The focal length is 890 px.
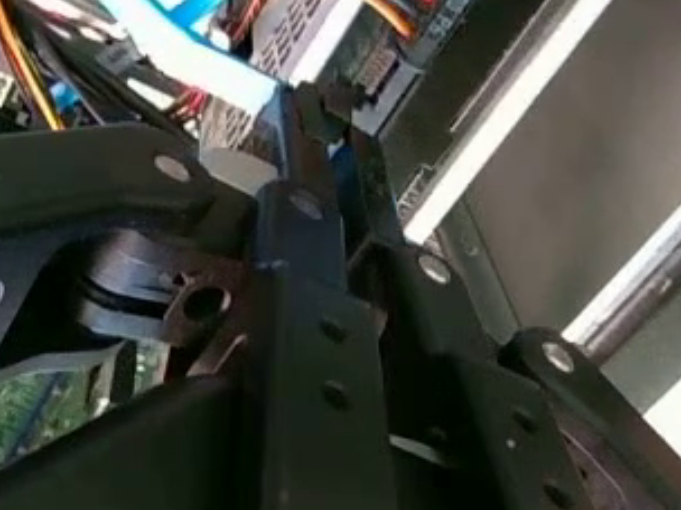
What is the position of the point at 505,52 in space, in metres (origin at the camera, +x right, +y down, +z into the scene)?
(0.032, -0.040, 0.178)

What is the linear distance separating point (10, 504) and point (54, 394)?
1.110 feet

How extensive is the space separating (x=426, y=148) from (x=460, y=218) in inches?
4.90

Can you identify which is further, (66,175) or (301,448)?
(66,175)

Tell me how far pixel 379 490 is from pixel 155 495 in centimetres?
1.9

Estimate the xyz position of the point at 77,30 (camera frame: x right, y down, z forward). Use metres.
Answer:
(-0.094, -0.080, 0.306)

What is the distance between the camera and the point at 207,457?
3.14 inches

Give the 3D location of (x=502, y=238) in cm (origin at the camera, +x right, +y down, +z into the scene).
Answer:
(5.0, -0.5, 28.4)

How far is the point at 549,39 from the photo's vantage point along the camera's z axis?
0.176m

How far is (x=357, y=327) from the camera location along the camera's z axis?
97 mm

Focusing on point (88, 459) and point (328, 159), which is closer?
point (88, 459)

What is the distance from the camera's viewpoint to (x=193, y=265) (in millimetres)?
108

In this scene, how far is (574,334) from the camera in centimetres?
20.2

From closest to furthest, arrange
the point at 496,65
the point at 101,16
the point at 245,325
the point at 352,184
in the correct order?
the point at 245,325 < the point at 352,184 < the point at 496,65 < the point at 101,16

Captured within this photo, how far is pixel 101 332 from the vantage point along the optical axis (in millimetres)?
107

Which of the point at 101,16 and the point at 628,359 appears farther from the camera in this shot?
the point at 101,16

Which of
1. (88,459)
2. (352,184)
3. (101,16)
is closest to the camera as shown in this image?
(88,459)

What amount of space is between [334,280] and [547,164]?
0.182 meters

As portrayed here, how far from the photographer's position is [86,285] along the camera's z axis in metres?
0.105

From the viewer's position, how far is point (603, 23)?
0.276 meters

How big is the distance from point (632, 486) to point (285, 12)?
0.148 m

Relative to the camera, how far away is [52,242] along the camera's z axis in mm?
93

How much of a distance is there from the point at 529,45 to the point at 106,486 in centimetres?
13.5
